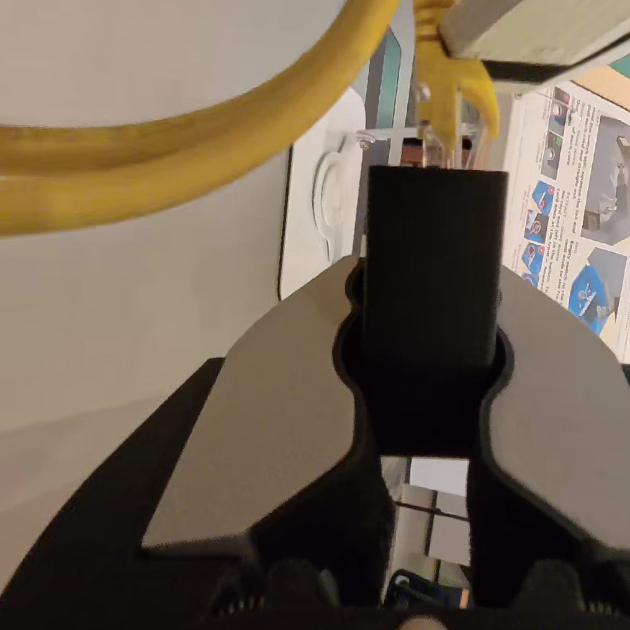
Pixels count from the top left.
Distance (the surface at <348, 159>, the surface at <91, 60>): 317 mm
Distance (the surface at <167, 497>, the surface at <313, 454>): 20 mm
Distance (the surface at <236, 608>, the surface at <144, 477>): 22 mm
